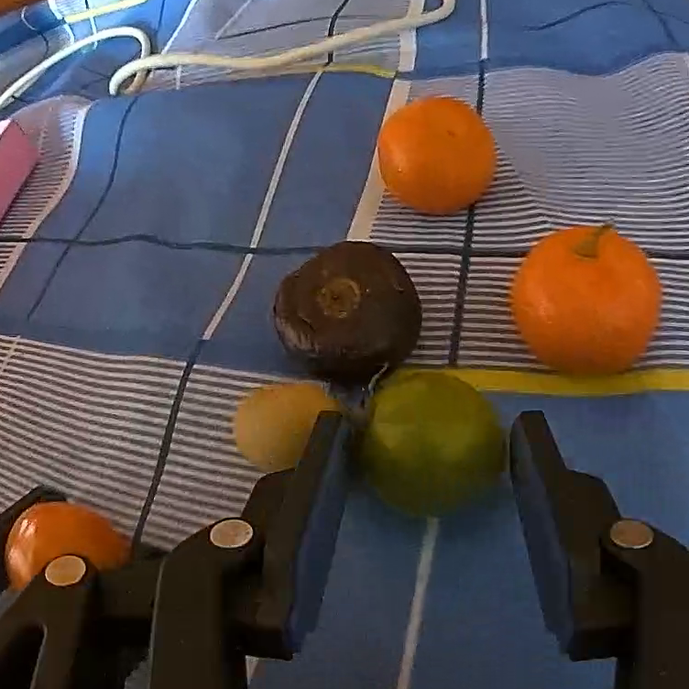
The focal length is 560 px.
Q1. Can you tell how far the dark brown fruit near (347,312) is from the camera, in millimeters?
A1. 142 millimeters

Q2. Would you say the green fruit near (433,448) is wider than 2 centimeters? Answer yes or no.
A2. yes

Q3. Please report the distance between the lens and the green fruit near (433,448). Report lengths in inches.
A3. 4.2 inches

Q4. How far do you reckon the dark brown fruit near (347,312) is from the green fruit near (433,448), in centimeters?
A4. 4.8 centimeters

